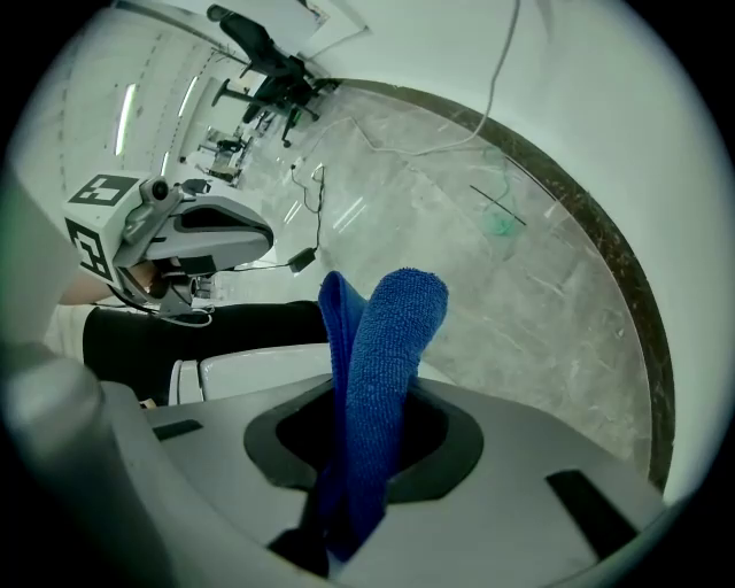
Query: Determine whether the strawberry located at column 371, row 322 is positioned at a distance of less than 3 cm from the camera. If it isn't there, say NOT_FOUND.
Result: NOT_FOUND
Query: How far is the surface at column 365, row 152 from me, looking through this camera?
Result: It's 59.0 cm away.
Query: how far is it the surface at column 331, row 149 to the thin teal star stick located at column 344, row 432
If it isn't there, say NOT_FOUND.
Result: NOT_FOUND
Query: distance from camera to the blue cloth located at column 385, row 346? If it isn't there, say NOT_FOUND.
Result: I'd say 7.6 cm.
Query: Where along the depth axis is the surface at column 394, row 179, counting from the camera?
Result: Approximately 49.7 cm.
